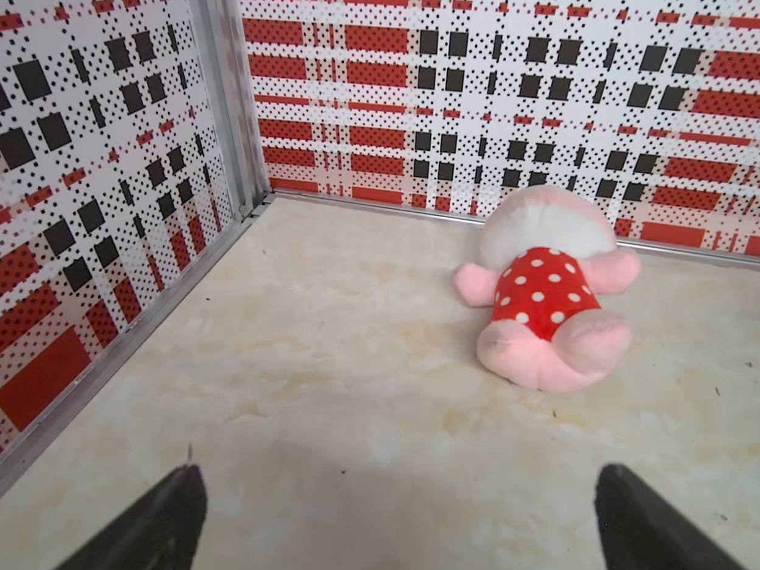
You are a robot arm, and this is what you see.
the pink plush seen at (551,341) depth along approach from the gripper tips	6 inches.
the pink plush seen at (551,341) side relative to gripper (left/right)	Right.
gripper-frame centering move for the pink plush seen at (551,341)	Right: 4 inches / down: 3 inches.
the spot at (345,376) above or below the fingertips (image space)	Above.
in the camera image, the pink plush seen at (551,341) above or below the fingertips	Above.
